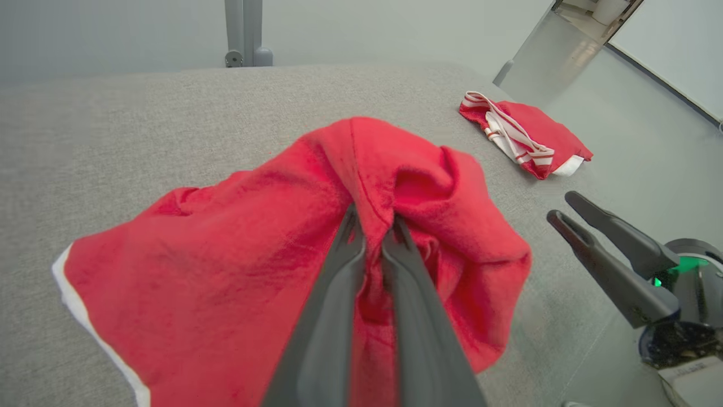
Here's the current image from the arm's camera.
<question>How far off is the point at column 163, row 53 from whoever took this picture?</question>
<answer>approx. 51.9 cm</answer>
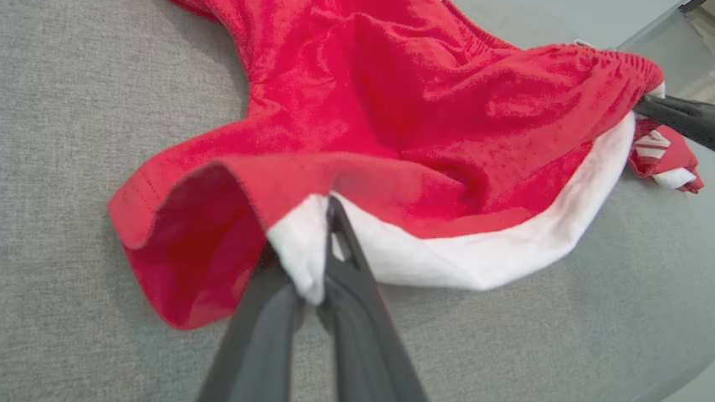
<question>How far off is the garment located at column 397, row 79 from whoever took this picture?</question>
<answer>approx. 24.6 cm</answer>
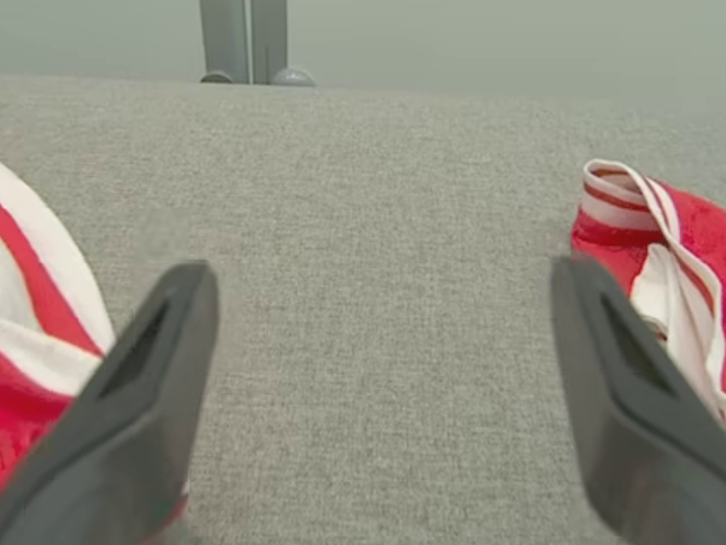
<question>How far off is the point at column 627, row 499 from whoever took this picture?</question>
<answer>approx. 8.5 cm</answer>
